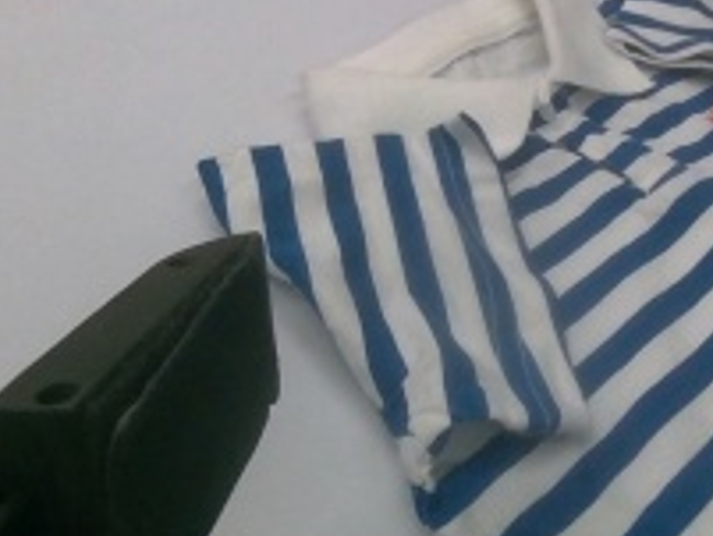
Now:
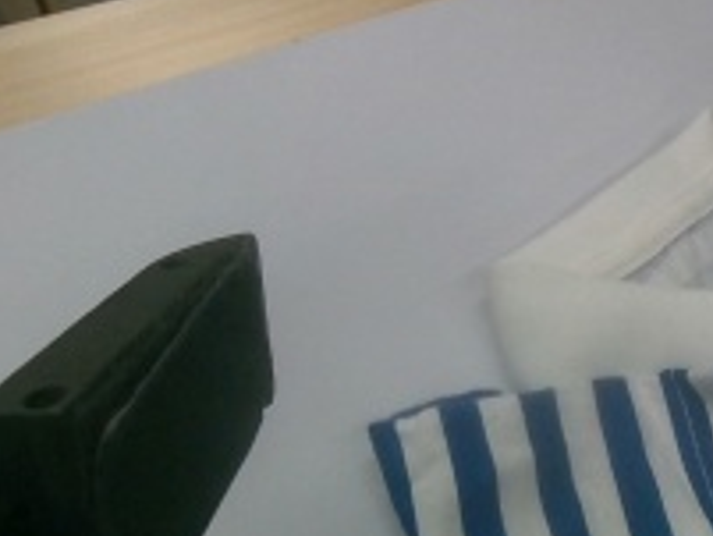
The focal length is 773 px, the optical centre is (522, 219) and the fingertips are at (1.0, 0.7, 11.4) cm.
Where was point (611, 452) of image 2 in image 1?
[384, 175]
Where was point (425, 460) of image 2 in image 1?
[237, 178]
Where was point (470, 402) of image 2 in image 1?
[275, 145]
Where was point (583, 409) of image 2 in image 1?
[365, 152]
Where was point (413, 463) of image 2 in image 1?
[228, 180]
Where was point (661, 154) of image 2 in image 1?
[459, 5]
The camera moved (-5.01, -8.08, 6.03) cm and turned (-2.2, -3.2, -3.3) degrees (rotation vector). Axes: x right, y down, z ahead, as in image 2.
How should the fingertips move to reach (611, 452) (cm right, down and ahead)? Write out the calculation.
In image 1: (384, 175)
Lens distortion: small
Without the rotation = (384, 175) rotated by (2.2, 3.2, 3.3) degrees = (431, 139)
Shift in y = 139 − 452 = -313 px
Pixels from centre = 139 − 219 = -80 px
Depth = (focal length × move down − pixels from centre × move ahead) / shift = (773 × (-8.08) − (-80) × 6.03) / (-313) = (-6245.84 − (-482.4)) / (-313) = -5763.44 / (-313) = 18.4 cm
Right of the camera = (x − centre x) × depth / focal length = (611 − 522) × 18.4 / 773 = 2.1 cm
Down from the camera = (y − centre y) × depth / focal length = (452 − 219) × 18.4 / 773 = 5.5 cm
From the fingertips = (right, down, depth) − fingertips = (2.1, 5.5, 18.4) − (1.0, 0.7, 11.4) = (1.1, 4.8, 7.0) cm
Between the fingers? no
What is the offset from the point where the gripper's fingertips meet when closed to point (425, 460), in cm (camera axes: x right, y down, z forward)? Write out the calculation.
In image 1: (237, 178)
Lens distortion: small
Without the rotation = (237, 178) rotated by (2.2, 3.2, 3.3) degrees = (288, 134)
Shift in y = 134 − 460 = -326 px
Pixels from centre = 134 − 219 = -85 px
Depth = (focal length × move down − pixels from centre × move ahead) / shift = (773 × (-8.08) − (-85) × 6.03) / (-326) = (-6245.84 − (-512.55)) / (-326) = -5733.29 / (-326) = 17.6 cm
Right of the camera = (x − centre x) × depth / focal length = (425 − 522) × 17.6 / 773 = -2.2 cm
Down from the camera = (y − centre y) × depth / focal length = (460 − 219) × 17.6 / 773 = 5.5 cm
From the fingertips = (right, down, depth) − fingertips = (-2.2, 5.5, 17.6) − (1.0, 0.7, 11.4) = (-3.2, 4.8, 6.2) cm
Between the fingers? no
